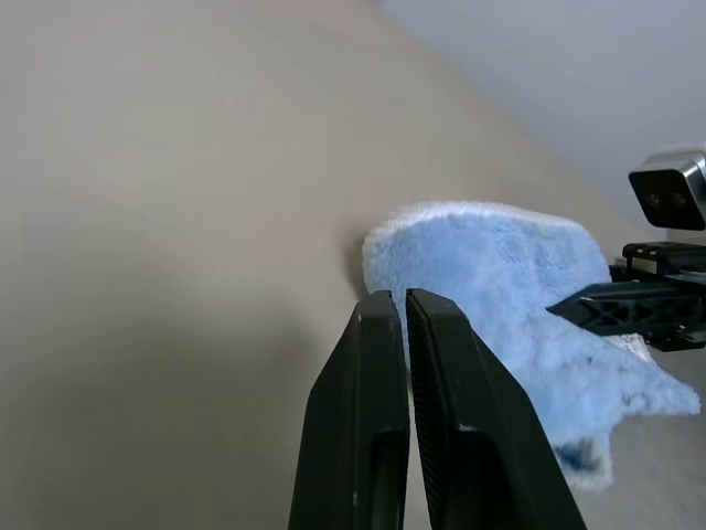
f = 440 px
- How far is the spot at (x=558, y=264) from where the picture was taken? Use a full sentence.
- Along the camera's viewing axis, the spot at (x=558, y=264) is 19.3 centimeters out.
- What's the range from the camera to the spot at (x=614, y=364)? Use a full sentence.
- The z-distance from the camera to the spot at (x=614, y=364) is 17.1 centimeters.
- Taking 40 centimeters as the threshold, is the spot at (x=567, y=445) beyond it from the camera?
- no
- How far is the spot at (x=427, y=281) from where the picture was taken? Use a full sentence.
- The spot at (x=427, y=281) has a depth from the camera of 16.2 centimeters.
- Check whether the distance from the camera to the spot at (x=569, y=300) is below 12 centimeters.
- no
